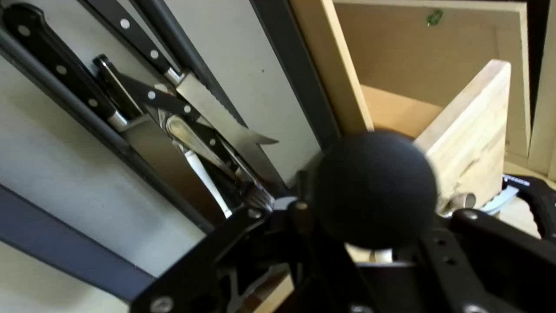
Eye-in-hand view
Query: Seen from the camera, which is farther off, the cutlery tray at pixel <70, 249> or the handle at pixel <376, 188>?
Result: cutlery tray
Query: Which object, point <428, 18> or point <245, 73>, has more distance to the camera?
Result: point <428, 18>
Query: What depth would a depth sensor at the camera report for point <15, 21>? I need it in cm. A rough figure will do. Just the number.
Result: 23
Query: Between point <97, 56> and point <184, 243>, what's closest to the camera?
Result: point <97, 56>
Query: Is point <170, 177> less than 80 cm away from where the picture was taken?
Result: yep
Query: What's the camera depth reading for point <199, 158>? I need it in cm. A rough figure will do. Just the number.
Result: 39
